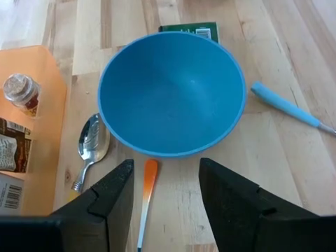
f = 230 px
**Is the orange-handled utensil at (146, 196) less than 10 cm from the gripper's fingertips?**
No.

